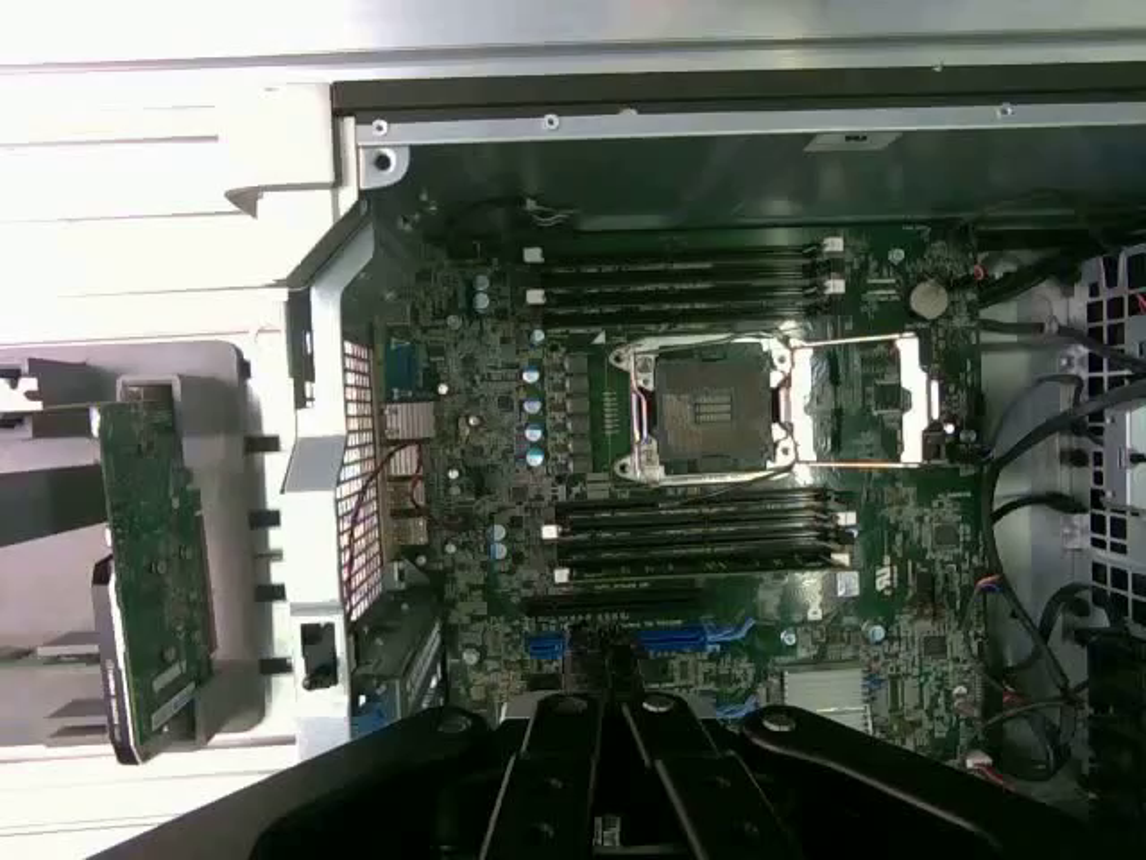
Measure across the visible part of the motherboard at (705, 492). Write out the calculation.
Physical span: about 30.1 cm
Edge pixels: (387, 492), (974, 492)
Span in pixels = 974 - 387 = 587 px
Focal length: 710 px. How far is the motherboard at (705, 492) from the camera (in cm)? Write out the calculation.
Depth = focal length * physical span / span in pixels = 710 * 30.1 / 587 = 36.4 cm
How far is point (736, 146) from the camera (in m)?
0.227
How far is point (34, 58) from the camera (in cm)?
36.4
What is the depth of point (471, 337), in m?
0.355
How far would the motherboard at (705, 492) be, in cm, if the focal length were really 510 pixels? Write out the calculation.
Depth = focal length * physical span / span in pixels = 510 * 30.1 / 587 = 26.2 cm
